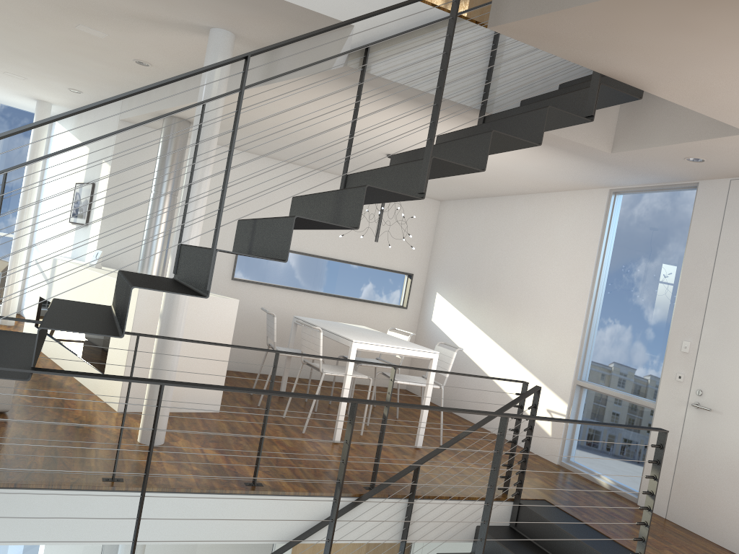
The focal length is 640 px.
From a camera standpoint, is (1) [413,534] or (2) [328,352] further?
(2) [328,352]

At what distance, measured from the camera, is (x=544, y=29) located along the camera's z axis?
241 cm

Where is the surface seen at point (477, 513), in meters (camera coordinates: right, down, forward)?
(0.64, 1.31, 3.81)

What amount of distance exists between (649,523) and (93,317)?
263 cm

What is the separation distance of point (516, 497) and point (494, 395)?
6.58 feet

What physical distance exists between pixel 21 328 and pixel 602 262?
5806 millimetres

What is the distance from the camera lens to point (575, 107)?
286cm

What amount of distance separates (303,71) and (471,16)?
3.25 ft

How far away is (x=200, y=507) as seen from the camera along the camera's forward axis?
3.13 meters

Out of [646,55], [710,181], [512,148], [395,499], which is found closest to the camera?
[646,55]

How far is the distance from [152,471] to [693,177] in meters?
3.74

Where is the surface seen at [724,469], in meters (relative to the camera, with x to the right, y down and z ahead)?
(2.09, 1.03, 3.77)

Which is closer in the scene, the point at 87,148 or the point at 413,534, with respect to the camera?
the point at 413,534

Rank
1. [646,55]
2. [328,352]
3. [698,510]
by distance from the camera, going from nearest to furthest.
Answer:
[646,55] < [698,510] < [328,352]

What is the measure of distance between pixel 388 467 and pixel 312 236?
3252 mm

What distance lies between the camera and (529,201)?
5.84 metres

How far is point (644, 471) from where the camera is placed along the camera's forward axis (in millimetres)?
4275

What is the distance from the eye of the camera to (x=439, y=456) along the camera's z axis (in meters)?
4.58

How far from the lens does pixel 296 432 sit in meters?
4.55

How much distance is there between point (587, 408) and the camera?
16.2 feet

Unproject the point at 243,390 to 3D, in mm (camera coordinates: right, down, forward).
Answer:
(-426, 328, 2164)

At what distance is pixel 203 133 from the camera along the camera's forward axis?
143 inches

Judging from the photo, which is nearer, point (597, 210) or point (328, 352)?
point (597, 210)
